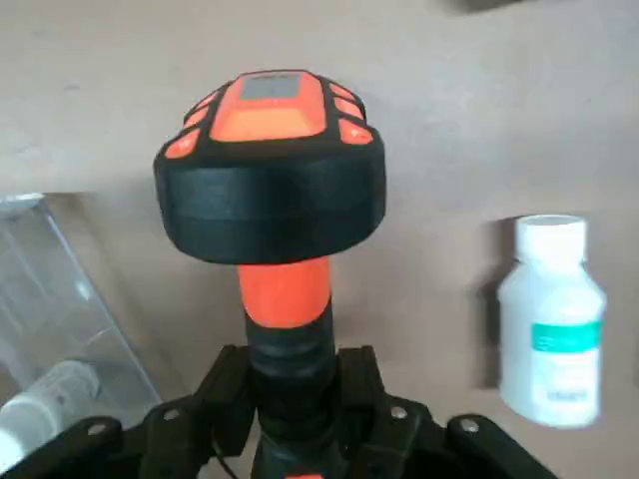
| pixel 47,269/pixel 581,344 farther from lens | pixel 47,269 |
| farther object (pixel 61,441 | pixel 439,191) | pixel 439,191 |
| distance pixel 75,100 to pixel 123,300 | 11.0 cm |
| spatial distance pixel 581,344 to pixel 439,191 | 9.8 cm |
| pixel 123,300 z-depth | 22.1 cm |
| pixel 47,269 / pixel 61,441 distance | 16.3 cm |
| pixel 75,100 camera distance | 19.6 cm |
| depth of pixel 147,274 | 21.7 cm |
